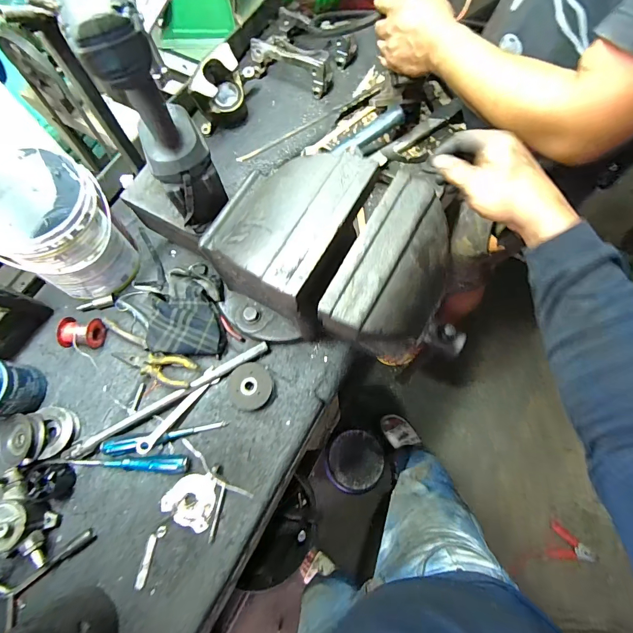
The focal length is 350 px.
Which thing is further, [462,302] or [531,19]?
[462,302]

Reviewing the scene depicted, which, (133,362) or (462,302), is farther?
(462,302)

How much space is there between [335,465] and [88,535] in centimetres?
85.9

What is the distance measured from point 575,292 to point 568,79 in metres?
0.28

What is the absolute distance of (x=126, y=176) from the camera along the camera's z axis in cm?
74.0

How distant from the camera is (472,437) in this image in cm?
137.7

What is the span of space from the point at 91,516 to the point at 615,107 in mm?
893

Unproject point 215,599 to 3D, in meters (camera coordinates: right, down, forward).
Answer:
(-0.153, 0.427, 0.534)

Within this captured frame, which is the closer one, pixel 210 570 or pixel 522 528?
pixel 210 570

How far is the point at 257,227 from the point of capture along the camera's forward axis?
1.415 ft

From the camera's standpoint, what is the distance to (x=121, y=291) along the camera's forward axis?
2.200ft

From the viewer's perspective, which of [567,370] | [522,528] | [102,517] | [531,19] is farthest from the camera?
[522,528]

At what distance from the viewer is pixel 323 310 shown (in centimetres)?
36.6

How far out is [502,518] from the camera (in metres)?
1.30

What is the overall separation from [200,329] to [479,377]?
1.15m

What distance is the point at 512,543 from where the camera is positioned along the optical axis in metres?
1.28

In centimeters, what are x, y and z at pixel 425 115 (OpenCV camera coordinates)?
(23.3, -42.7, 75.4)

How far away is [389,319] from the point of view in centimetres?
38.0

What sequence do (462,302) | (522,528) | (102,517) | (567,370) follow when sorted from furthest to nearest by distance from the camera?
(522,528) > (462,302) > (102,517) > (567,370)

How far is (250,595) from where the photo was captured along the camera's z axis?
1250mm

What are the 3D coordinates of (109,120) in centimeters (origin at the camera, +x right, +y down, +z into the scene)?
(-36.2, -34.4, 62.2)

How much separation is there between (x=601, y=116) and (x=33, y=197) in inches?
32.70

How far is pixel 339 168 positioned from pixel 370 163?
0.120 ft
